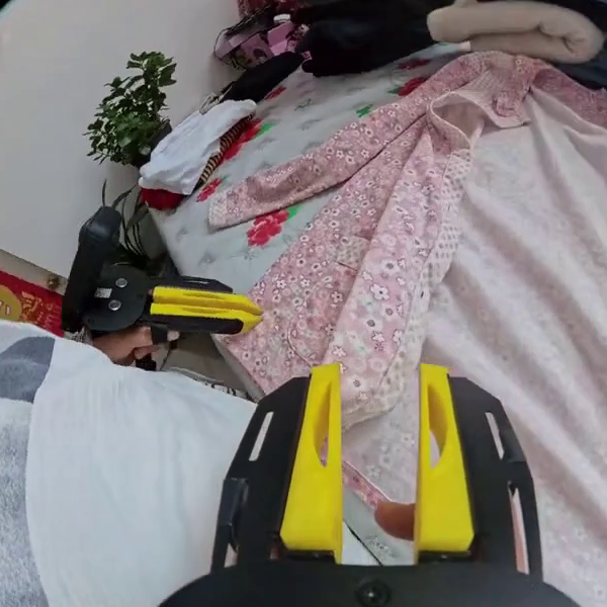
[request] Length of the straight line joining the point at (x=598, y=491) and the point at (x=211, y=311)? Measure in centimetres.
[reply] 33 cm
[request] Is it more than 63 cm from the camera to the point at (x=211, y=311)? Answer yes or no.
[reply] no
[request] From the camera's point of view, which is nearer: the point at (x=547, y=556) or the point at (x=583, y=299)?
[reply] the point at (x=547, y=556)
